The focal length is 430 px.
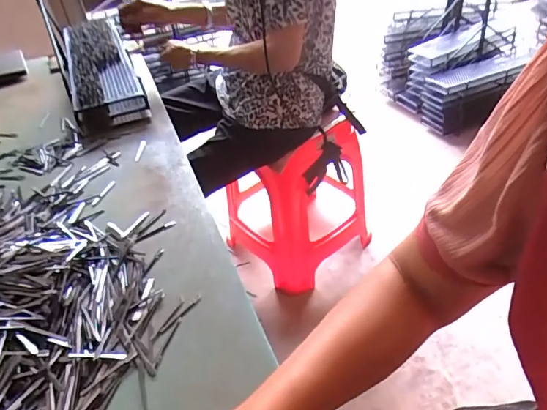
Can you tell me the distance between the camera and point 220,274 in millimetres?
604

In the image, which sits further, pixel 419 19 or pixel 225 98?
pixel 419 19

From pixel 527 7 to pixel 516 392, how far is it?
2.17 meters

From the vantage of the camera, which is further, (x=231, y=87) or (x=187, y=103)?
(x=187, y=103)

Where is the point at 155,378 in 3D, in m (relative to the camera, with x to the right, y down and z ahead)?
(-0.131, 0.194, 0.487)

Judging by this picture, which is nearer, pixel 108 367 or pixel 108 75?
pixel 108 367

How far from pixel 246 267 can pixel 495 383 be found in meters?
0.80

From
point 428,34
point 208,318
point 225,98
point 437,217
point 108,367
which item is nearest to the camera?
point 437,217

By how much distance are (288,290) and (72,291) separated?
2.728 ft

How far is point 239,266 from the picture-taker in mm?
1462

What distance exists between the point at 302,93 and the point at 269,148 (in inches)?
6.19

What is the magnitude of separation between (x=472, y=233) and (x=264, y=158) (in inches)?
31.76

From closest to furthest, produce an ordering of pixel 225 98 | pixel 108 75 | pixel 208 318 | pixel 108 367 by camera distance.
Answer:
1. pixel 108 367
2. pixel 208 318
3. pixel 108 75
4. pixel 225 98

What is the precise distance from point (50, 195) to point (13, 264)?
8.95 inches

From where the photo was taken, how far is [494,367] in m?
1.07

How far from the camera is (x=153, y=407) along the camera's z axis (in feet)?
1.51

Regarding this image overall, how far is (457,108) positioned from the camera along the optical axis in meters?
1.92

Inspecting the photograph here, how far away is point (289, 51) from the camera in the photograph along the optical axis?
96.3 cm

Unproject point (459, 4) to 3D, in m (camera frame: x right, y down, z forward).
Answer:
(0.970, -1.045, 2.195)

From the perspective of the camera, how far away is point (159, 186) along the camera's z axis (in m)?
0.78

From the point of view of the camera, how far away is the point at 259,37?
3.115ft

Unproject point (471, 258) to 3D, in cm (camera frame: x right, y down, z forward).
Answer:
(14.3, 3.9, 30.3)

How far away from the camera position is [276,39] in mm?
897
